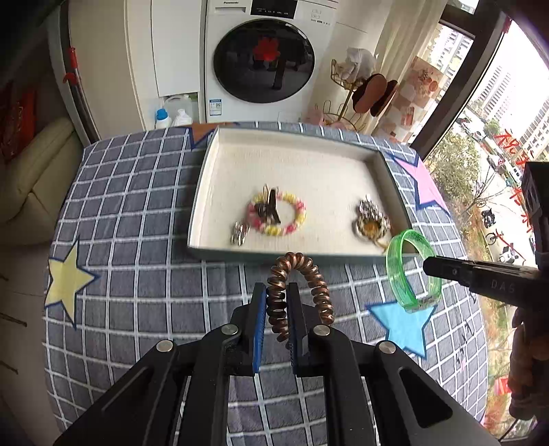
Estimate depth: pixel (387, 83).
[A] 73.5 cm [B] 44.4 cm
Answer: A
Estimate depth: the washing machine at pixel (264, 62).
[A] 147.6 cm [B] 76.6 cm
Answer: B
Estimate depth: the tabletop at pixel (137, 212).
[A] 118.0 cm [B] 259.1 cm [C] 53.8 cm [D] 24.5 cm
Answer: D
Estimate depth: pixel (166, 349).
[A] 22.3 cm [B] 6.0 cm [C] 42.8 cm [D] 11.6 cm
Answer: B
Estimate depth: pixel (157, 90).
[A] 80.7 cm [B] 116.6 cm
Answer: A
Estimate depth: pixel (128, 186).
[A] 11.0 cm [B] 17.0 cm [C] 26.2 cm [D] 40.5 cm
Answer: C
